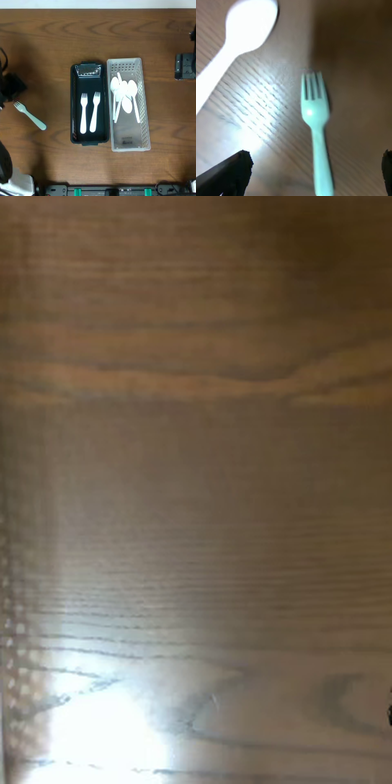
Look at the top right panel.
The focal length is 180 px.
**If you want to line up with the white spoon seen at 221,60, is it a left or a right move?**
left

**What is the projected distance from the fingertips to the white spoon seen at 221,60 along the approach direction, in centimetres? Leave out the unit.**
8.8

